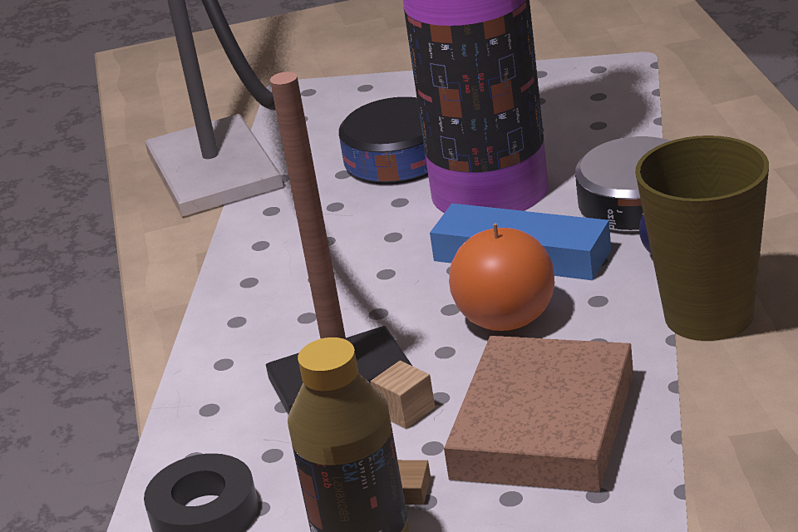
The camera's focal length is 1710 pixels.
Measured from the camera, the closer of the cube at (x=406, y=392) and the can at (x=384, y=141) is the cube.
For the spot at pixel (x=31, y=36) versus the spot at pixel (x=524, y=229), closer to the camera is the spot at pixel (x=524, y=229).
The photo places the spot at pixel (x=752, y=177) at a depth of 107 cm.
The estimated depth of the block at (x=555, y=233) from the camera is 117 cm.
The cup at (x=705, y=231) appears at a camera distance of 103 cm.
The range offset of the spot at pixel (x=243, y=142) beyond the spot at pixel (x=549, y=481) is 39 cm.
